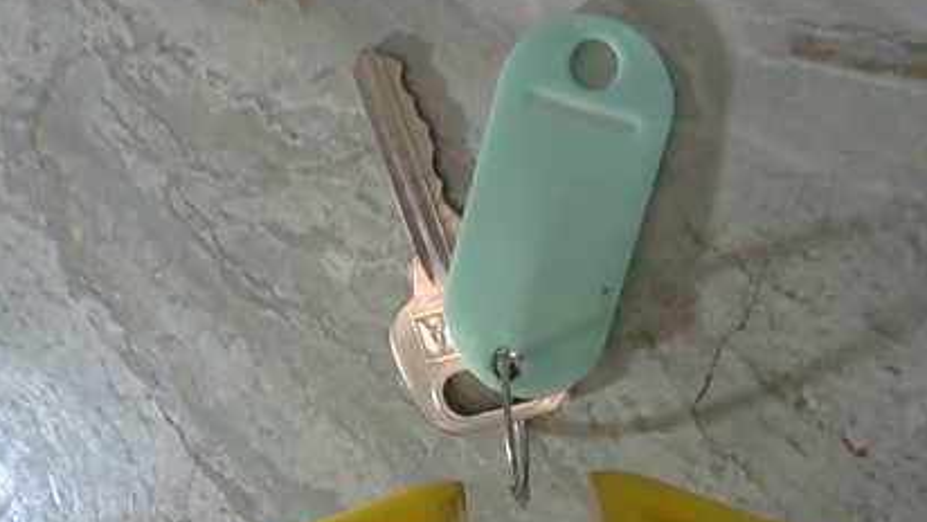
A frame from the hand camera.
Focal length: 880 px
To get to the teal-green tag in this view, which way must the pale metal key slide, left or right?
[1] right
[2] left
[1]
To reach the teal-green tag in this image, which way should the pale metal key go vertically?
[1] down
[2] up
[2]
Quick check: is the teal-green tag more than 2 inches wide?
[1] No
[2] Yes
[1]
